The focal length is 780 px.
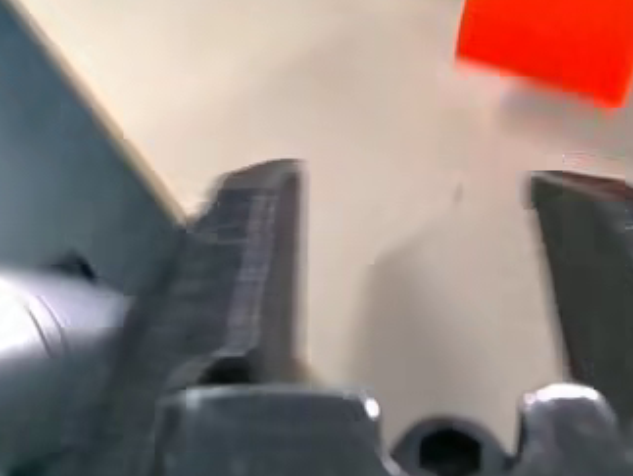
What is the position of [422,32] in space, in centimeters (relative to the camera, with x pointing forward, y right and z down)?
(15.4, 2.2, -4.2)

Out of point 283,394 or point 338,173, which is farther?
point 338,173

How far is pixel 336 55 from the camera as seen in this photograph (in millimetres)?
156

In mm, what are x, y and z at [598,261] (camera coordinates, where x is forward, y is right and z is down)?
(78, 29, 2)

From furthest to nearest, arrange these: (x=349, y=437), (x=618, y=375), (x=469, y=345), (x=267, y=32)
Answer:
(x=267, y=32), (x=469, y=345), (x=618, y=375), (x=349, y=437)

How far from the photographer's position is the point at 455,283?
0.133 m

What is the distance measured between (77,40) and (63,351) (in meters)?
0.226

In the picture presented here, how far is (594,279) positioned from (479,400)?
0.051 meters

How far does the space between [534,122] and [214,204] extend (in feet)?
0.265

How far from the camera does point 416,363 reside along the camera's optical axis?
12.9cm

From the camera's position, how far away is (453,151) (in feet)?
0.467

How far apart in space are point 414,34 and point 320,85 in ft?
0.072

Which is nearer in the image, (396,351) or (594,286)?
(594,286)

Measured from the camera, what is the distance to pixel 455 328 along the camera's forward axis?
5.11 inches

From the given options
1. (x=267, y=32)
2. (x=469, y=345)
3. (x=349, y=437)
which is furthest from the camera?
(x=267, y=32)

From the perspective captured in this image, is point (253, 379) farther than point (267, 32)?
No

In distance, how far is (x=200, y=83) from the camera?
0.524ft

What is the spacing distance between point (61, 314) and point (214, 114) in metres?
0.247

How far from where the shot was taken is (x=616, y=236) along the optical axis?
7.4cm

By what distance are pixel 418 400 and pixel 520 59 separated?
0.187 ft

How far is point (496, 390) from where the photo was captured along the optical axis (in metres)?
0.125

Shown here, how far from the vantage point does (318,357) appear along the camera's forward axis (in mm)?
132

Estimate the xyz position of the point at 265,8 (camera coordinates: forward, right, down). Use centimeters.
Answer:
(16.4, -1.1, -5.0)
